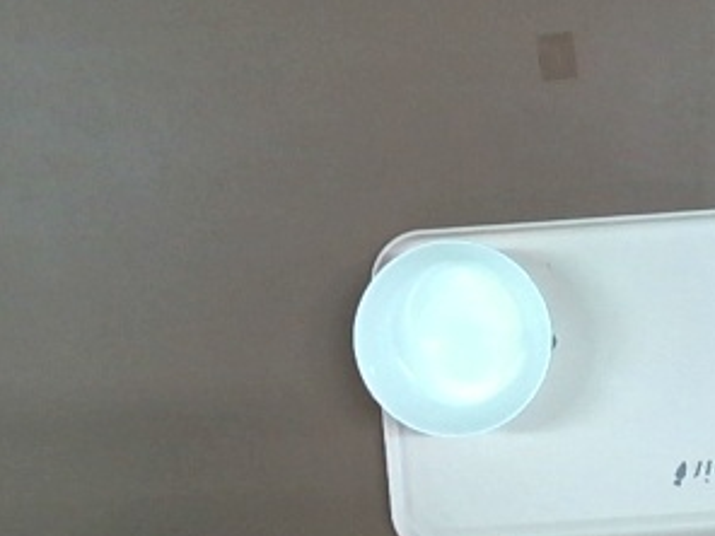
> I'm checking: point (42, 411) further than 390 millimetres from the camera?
yes
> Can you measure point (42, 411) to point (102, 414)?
41 millimetres
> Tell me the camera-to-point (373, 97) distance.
616 millimetres
